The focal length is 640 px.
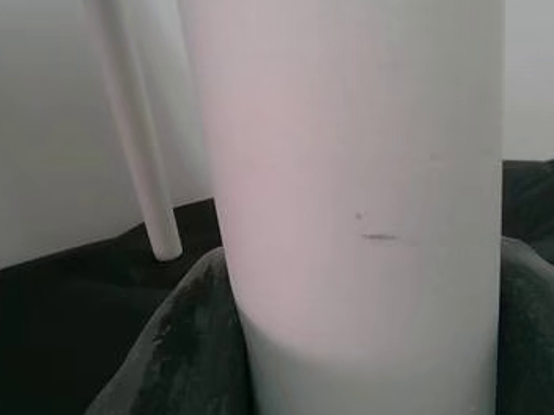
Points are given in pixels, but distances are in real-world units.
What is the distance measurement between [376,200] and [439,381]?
22 mm

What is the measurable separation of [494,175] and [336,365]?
26mm

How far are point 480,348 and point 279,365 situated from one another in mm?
22

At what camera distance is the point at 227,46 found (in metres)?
0.064

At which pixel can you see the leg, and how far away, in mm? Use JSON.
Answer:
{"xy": [351, 157], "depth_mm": 62}

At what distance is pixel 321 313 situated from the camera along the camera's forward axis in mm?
66

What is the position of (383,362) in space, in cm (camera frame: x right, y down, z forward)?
(1.1, 1.6, 6.6)

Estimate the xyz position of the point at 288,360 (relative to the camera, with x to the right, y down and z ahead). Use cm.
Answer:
(0.1, 1.7, 7.1)

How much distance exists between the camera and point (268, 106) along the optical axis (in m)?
0.063

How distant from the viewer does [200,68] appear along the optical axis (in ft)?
0.225

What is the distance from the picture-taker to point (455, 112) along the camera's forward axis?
6.2cm

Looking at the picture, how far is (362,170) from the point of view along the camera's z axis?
62mm

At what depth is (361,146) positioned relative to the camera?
0.201ft

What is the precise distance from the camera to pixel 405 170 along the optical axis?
6.2 cm
